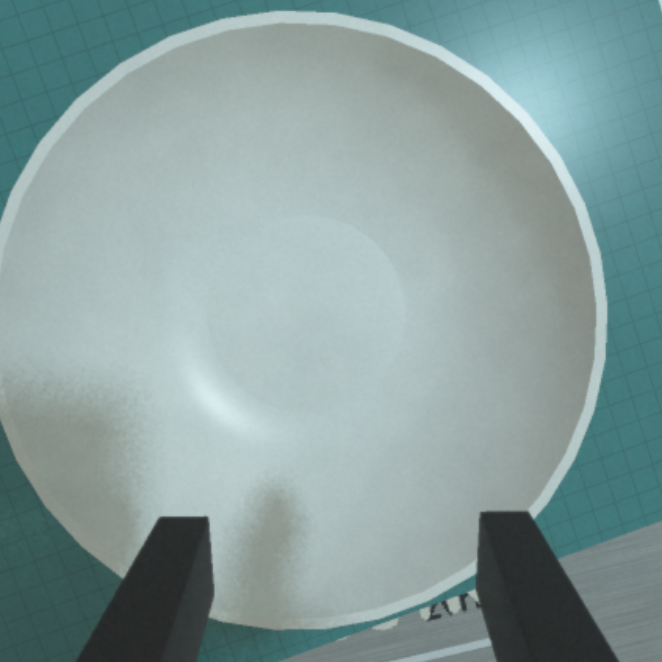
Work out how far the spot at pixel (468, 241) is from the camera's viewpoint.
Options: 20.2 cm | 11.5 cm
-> 20.2 cm
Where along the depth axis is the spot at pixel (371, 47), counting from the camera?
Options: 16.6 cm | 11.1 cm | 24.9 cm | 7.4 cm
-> 16.6 cm
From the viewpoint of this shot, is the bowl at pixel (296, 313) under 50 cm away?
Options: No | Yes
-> Yes
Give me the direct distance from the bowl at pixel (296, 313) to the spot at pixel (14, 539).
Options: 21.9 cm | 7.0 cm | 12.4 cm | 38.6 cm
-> 12.4 cm
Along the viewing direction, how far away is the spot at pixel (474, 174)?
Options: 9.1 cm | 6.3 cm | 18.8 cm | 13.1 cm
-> 18.8 cm
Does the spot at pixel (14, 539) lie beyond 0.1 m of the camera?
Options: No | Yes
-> Yes
